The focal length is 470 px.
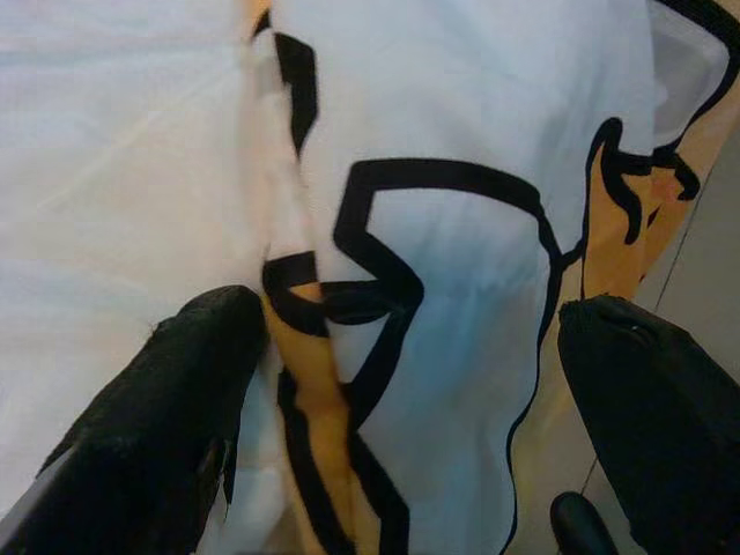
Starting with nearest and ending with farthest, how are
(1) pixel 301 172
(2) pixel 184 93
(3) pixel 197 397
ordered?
(3) pixel 197 397, (1) pixel 301 172, (2) pixel 184 93

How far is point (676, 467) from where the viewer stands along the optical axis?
65mm

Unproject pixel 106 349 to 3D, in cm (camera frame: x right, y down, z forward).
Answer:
(-5.3, 1.4, 9.5)

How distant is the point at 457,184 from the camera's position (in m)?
0.093

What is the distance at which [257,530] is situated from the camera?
0.100 meters

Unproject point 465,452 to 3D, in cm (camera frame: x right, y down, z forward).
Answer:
(2.2, 4.1, 11.1)

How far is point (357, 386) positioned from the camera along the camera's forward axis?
0.303ft

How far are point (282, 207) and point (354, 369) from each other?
0.111 feet

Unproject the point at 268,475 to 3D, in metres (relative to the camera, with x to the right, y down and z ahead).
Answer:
(-0.022, 0.041, 0.100)

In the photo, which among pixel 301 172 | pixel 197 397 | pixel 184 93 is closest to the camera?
pixel 197 397

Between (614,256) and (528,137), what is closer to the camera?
(528,137)

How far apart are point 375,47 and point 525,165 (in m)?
0.039

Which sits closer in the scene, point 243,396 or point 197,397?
point 197,397

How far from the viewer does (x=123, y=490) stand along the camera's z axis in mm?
56

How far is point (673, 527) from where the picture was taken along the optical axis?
66 millimetres

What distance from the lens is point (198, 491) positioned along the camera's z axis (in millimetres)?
67

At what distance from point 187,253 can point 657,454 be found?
94 mm

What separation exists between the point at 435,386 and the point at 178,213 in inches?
2.67

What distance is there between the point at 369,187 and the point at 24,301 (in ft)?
0.243

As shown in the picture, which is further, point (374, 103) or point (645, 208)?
point (645, 208)

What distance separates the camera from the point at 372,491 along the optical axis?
0.096m

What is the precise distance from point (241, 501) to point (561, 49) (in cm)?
12.0

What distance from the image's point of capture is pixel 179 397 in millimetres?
64
